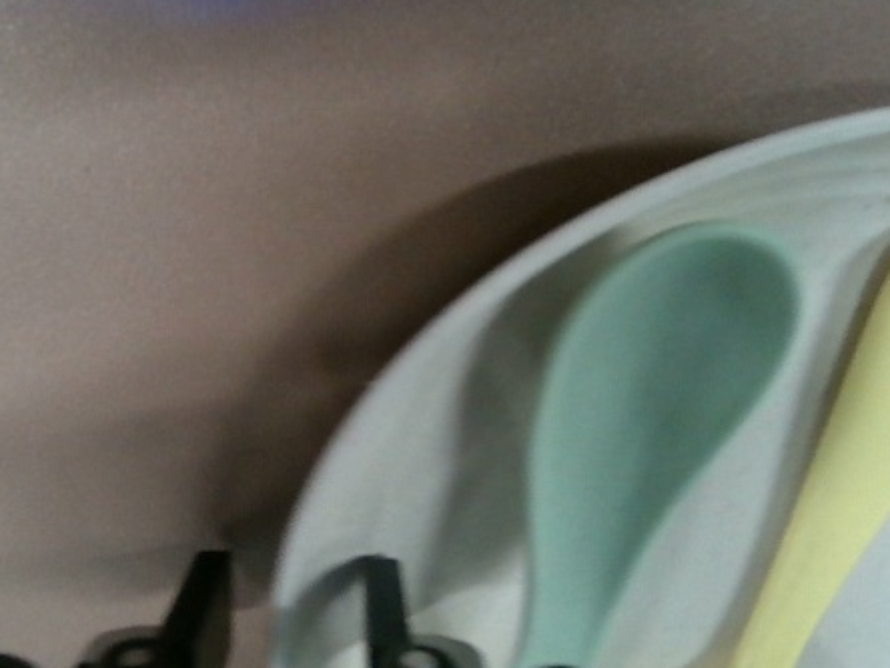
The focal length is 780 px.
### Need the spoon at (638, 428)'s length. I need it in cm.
7.3 cm

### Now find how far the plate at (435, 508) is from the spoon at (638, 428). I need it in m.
0.039 m

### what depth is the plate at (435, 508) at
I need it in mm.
145 mm

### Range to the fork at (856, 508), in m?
0.149 m

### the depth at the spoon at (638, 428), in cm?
13.8 cm

